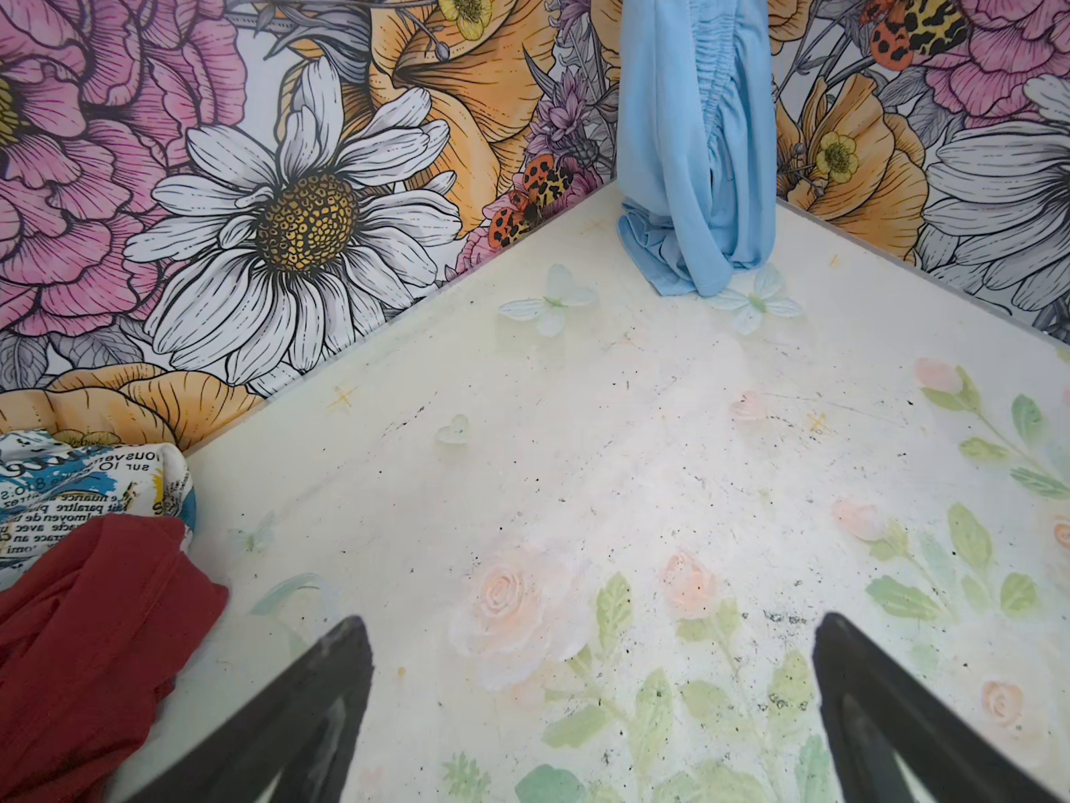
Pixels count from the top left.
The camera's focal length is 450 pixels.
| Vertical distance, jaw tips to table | 28.3 cm |
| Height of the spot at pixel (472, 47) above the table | 20.4 cm |
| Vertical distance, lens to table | 38.9 cm |
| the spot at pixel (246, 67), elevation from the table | 24.8 cm |
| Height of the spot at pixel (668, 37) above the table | 22.7 cm |
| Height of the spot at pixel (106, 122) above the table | 24.6 cm |
